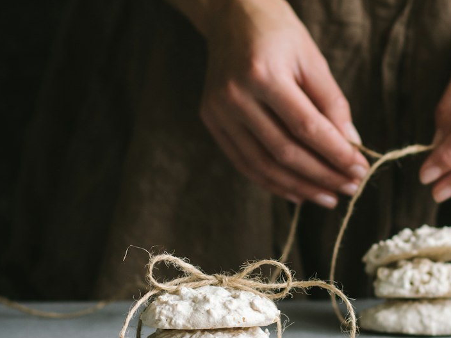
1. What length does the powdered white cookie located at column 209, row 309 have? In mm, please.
72 mm
